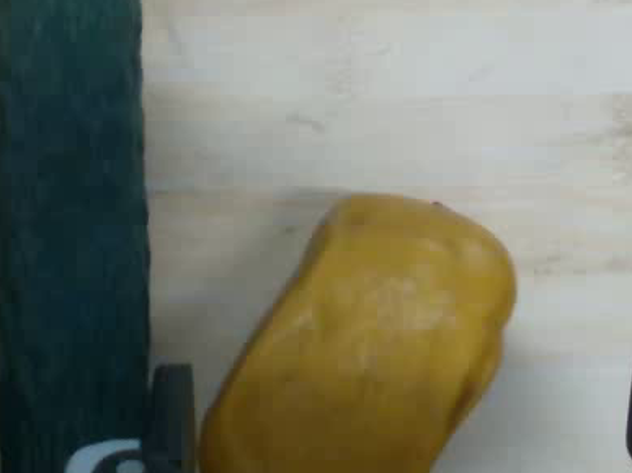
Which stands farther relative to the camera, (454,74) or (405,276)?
(454,74)

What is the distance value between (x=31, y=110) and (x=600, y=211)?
0.15m

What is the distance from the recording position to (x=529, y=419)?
259 mm

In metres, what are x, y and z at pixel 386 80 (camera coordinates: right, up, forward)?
(0.019, 0.042, 0.271)

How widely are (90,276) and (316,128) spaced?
79mm

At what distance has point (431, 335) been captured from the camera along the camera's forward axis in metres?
0.21

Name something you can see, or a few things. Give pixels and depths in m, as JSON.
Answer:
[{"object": "potato", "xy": [371, 361], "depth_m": 0.210}]

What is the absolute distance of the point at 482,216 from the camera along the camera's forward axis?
0.876ft

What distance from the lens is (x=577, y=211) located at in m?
0.27

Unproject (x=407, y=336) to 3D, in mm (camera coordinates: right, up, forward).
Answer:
(19, -21, 212)

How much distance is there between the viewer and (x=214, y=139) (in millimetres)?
266

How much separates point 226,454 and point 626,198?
131mm

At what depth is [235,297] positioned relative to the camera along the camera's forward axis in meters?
0.26

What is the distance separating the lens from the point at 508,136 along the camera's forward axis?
10.66 inches

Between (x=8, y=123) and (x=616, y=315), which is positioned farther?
(x=616, y=315)

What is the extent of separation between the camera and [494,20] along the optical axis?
10.85 inches

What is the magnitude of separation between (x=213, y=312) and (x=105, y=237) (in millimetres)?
44

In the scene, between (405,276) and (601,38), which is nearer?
(405,276)
